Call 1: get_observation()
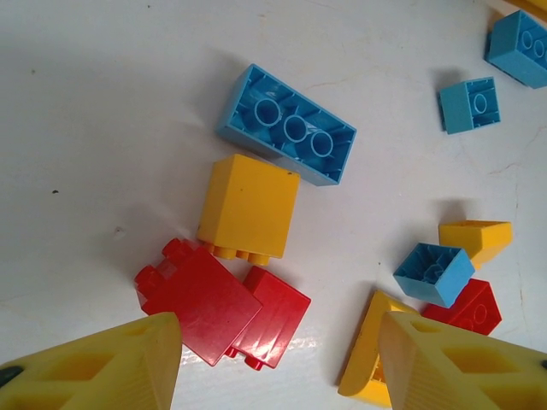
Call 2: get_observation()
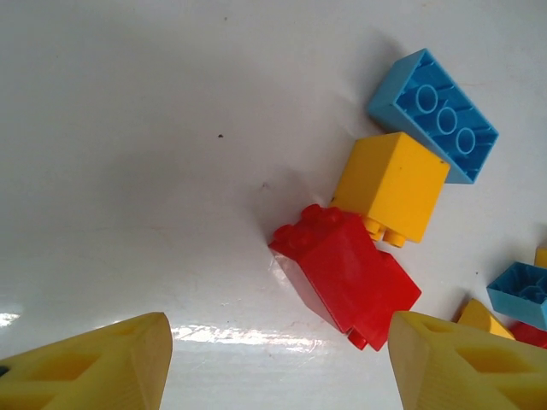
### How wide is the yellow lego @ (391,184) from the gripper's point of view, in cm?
4.3 cm

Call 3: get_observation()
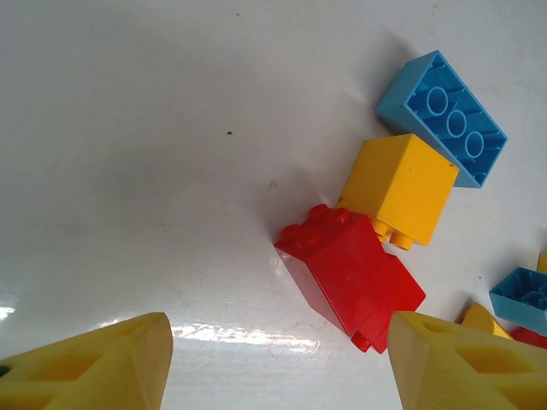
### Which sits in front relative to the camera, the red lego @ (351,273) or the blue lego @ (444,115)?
the red lego

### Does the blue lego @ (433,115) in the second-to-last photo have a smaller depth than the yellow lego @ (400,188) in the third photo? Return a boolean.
false

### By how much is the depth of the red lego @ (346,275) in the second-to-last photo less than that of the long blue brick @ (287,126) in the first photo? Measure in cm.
3.1 cm

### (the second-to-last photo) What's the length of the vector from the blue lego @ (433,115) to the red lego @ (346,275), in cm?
8.8 cm

